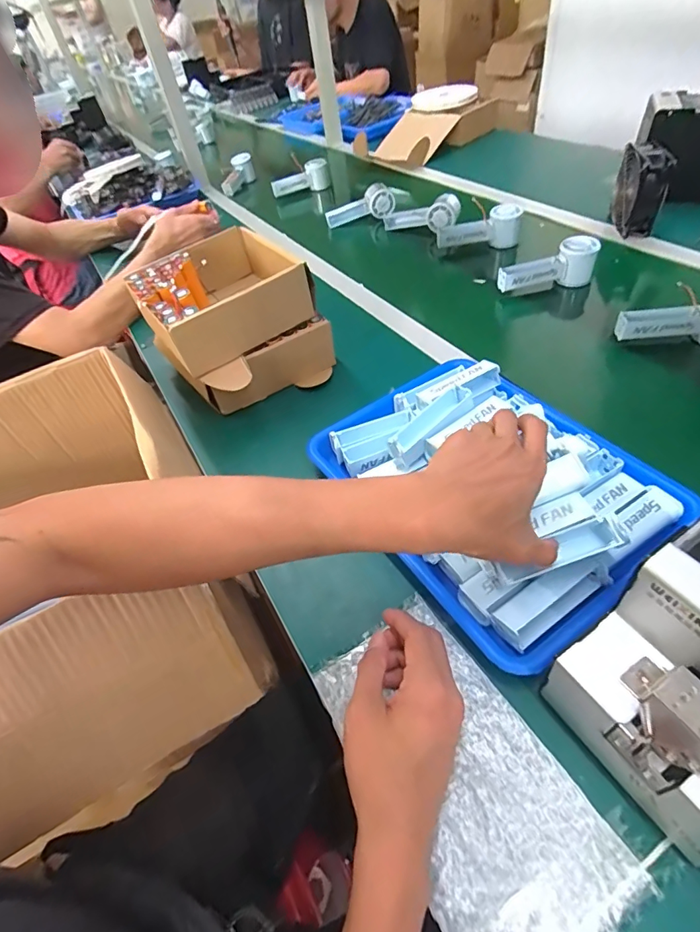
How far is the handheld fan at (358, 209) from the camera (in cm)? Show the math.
Endpoints: (328, 228), (392, 189)
Real span ~ 16.4 cm
Span in pixels = sqrt((392 - 328)**2 + (228 - 189)**2) = 75 px
Focal length ~ 470 px
Depth = focal length * real span / span in pixels = 470 * 16.4 / 75 = 102.8 cm
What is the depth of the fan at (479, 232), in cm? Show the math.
Endpoints: (436, 233), (519, 233)
Real span ~ 15.5 cm
Span in pixels = 519 - 436 = 83 px
Depth = focal length * real span / span in pixels = 470 * 15.5 / 83 = 87.8 cm
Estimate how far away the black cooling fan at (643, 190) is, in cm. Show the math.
Endpoints: (652, 143), (625, 239)
Real span ~ 17.3 cm
Span in pixels = sqrt((652 - 625)**2 + (239 - 143)**2) = 100 px
Depth = focal length * real span / span in pixels = 470 * 17.3 / 100 = 81.3 cm
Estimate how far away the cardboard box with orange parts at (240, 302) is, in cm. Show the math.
Endpoints: (159, 338), (304, 263)
Real span ~ 22.3 cm
Span in pixels = sqrt((304 - 159)**2 + (338 - 263)**2) = 163 px
Depth = focal length * real span / span in pixels = 470 * 22.3 / 163 = 64.3 cm
